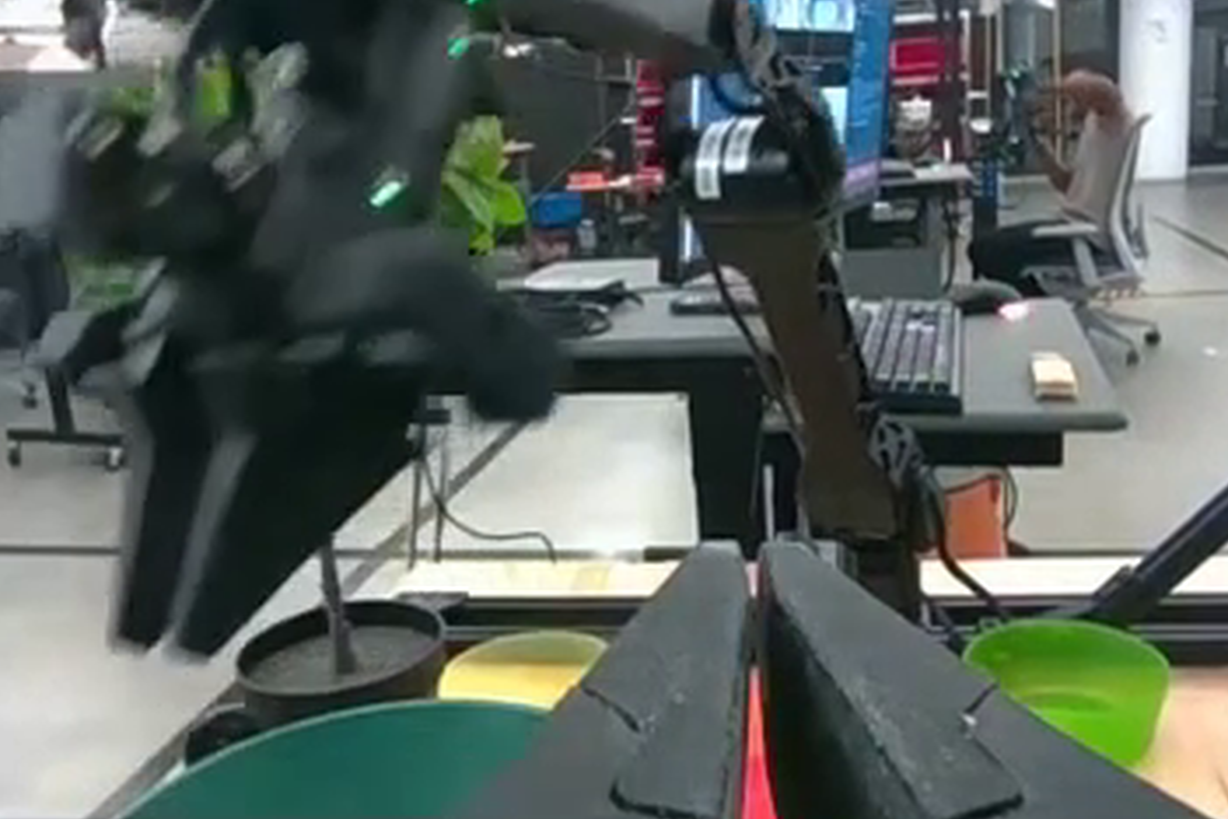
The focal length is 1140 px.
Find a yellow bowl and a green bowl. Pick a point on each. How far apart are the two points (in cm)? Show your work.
Yellow bowl: pixel (523, 666), depth ≈ 76.8 cm
Green bowl: pixel (1075, 673), depth ≈ 69.8 cm
Gap across the image ≈ 34.9 cm
Depth gap = 76.8 - 69.8 = 7.0 cm
Distance = √(gap across the image² + depth gap²) = √(34.9² + 7.0²) = 35.6 cm
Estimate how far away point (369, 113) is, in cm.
32.2
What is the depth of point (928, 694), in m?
0.073
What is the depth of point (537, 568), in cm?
98.3
